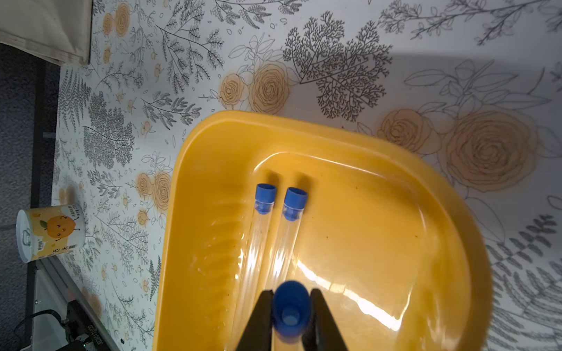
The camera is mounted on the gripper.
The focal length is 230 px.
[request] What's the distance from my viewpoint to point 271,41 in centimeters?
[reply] 18.4 cm
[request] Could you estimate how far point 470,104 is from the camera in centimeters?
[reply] 12.0 cm
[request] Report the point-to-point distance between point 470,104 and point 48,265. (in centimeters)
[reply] 73.8 cm
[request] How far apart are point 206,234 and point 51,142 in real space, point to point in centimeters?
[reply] 54.6 cm
